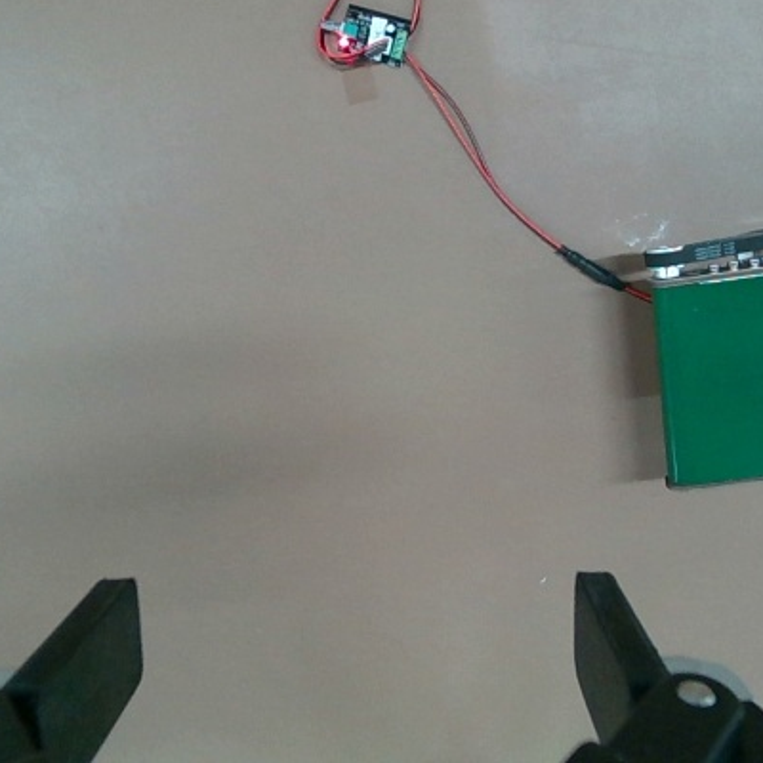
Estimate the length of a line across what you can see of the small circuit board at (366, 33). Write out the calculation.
Physical size ~ 4.8 cm
Endpoints: (342, 27), (405, 44)
Size in pixels = sqrt((405 - 342)**2 + (44 - 27)**2) = 65 px
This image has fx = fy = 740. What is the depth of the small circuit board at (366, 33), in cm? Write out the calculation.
Distance = focal length * physical size / size in pixels = 740 * 4.8 / 65 = 54.6 cm
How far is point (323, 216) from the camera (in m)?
0.58
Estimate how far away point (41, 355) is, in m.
0.61
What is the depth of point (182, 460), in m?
0.62
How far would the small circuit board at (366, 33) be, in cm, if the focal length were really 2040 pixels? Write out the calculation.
Distance = focal length * physical size / size in pixels = 2040 * 4.8 / 65 = 150.6 cm
